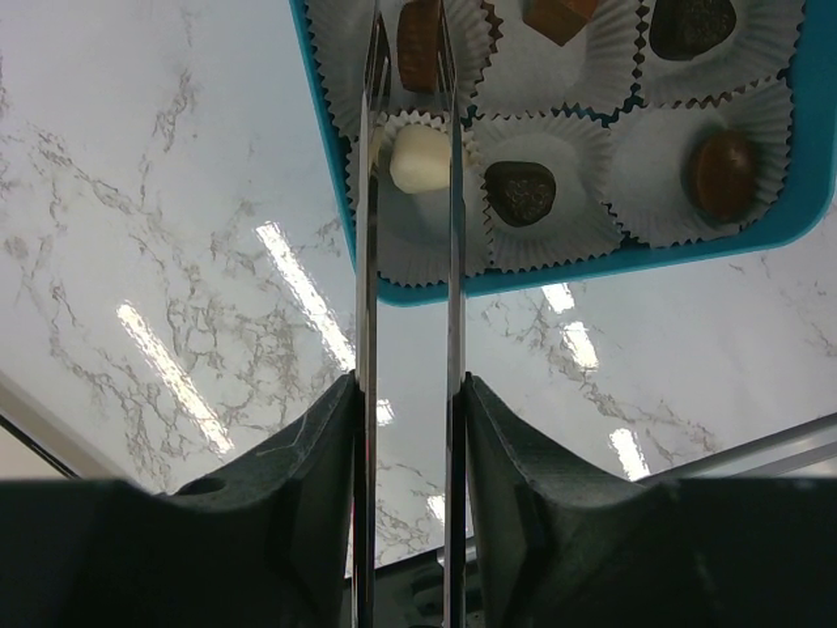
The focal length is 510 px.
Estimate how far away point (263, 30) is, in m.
0.231
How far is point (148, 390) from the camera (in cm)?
30.4
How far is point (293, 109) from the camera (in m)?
0.242
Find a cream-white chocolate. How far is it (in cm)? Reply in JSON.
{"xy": [420, 158], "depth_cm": 21.8}
